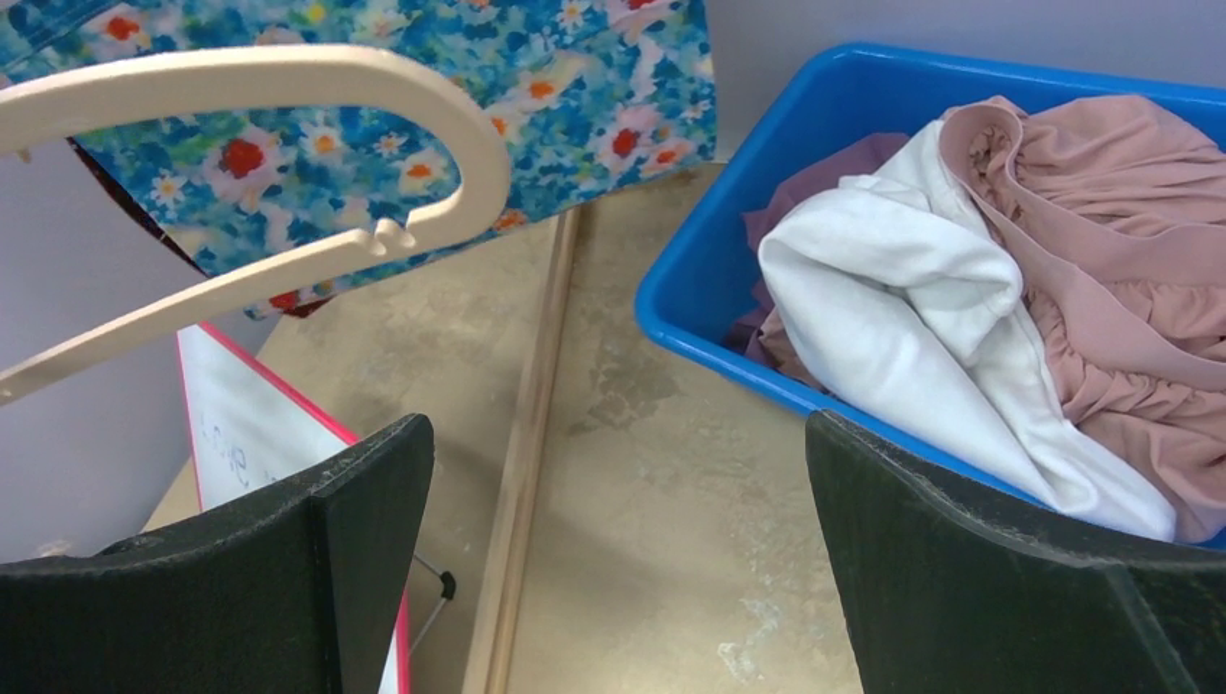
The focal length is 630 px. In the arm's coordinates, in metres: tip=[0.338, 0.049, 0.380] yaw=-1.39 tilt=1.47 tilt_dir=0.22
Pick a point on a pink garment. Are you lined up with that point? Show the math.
Pink garment: pixel (1092, 177)
Where the gripper would land if lowered straight down: (827, 638)
Error right in the image ≈ 0.212 m
Error up in the image ≈ 0.220 m
Image right, in the arm's axes = (cos(yaw), sin(yaw)) = (cos(-1.39), sin(-1.39)) = (0.180, -0.984)
Image up, in the arm's axes = (-sin(yaw), cos(yaw)) = (0.984, 0.180)
Move = error right × image right + error up × image up = 0.212 × (0.180, -0.984) + 0.220 × (0.984, 0.180) = (0.255, -0.169) m
Goal = tip + move = (0.338, 0.049) + (0.255, -0.169) = (0.593, -0.120) m
Length of the move = √(0.255² + (-0.169)²) = 0.306 m
Lined up (within 0.02 m)? 0.306 ≥ 0.02, so no
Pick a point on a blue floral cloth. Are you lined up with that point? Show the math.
Blue floral cloth: pixel (584, 71)
Where the gripper would land if lowered straight down: (827, 638)
Error right in the image ≈ -0.053 m
Error up in the image ≈ 0.272 m
Image right, in the arm's axes = (cos(yaw), sin(yaw)) = (cos(-1.39), sin(-1.39)) = (0.180, -0.984)
Image up, in the arm's axes = (-sin(yaw), cos(yaw)) = (0.984, 0.180)
Move = error right × image right + error up × image up = -0.053 × (0.180, -0.984) + 0.272 × (0.984, 0.180) = (0.258, 0.101) m
Goal = tip + move = (0.338, 0.049) + (0.258, 0.101) = (0.596, 0.150) m
Length of the move = √(0.258² + 0.101²) = 0.277 m
Lined up (within 0.02 m)? 0.277 ≥ 0.02, so no
